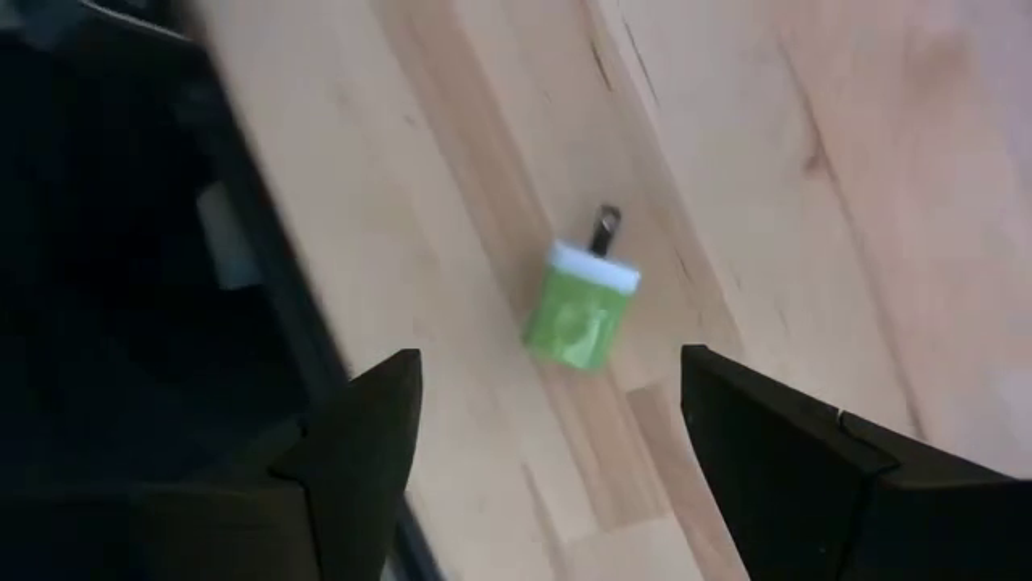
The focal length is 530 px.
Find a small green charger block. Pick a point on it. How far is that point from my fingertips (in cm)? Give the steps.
Where the fingertips would meet: pixel (564, 375), depth ≈ 10.9 cm
Small green charger block: pixel (589, 289), depth ≈ 15.8 cm
Ahead = object depth − fingertip depth = 15.8 − 10.9 = 4.9 cm
Right of the fingertips ≈ 1.2 cm
Down from the fingertips ≈ -1.7 cm
Total distance = √(ahead² + right² + down²) = √(4.9² + 1.2² + (-1.7)²) = 5.3 cm
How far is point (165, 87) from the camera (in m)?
0.204
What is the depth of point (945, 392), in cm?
16.5
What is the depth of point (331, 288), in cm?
20.8
